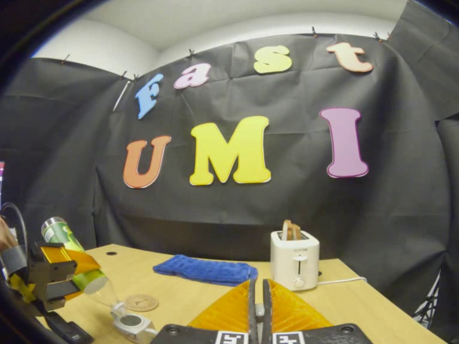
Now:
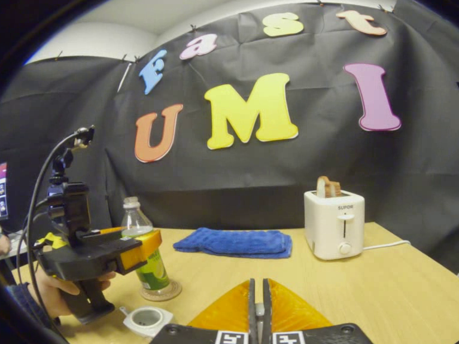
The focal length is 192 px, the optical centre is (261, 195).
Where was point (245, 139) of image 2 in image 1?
[223, 179]
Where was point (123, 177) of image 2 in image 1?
[110, 198]
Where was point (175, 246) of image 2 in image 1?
[155, 268]
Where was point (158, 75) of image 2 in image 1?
[153, 100]
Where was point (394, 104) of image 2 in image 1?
[364, 150]
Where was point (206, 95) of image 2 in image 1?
[193, 131]
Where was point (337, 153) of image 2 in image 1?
[304, 197]
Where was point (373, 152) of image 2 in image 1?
[338, 196]
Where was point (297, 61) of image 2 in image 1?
[279, 103]
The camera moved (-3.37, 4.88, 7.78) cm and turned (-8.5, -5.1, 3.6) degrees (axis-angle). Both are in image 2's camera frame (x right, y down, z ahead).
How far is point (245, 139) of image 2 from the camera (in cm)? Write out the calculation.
Match in image 1: (223, 179)
Lens distortion: too large to triangulate
Estimated depth ≈ 65.7 cm
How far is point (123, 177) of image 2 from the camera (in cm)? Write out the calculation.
Match in image 1: (110, 198)
Lens distortion: too large to triangulate
Estimated depth ≈ 83.4 cm
